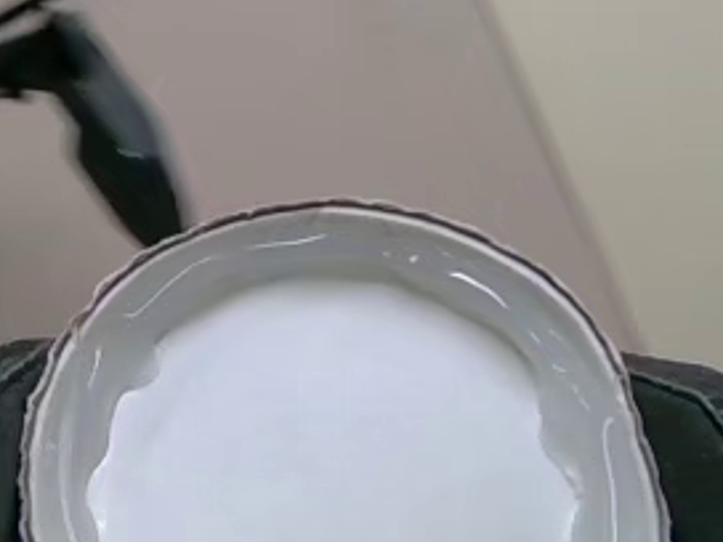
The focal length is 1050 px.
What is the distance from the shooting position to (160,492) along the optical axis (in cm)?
7.8

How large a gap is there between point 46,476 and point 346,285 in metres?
0.031

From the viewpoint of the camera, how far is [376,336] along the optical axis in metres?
0.089

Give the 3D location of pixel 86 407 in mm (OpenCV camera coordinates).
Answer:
(-21, 11, 80)

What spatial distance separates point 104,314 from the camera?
0.278 feet

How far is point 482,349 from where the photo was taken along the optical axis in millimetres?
89

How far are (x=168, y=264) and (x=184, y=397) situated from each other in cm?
1.1

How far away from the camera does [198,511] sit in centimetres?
7.8

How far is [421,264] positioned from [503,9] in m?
0.560

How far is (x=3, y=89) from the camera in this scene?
25.3 centimetres

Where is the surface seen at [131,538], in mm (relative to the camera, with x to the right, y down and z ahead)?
(-17, 20, 75)

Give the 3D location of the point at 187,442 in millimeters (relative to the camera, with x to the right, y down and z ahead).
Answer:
(-14, 13, 81)

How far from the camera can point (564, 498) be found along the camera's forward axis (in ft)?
0.266

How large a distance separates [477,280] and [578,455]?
0.67 inches

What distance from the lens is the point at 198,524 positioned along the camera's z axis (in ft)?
0.254

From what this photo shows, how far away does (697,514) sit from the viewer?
7.6 cm
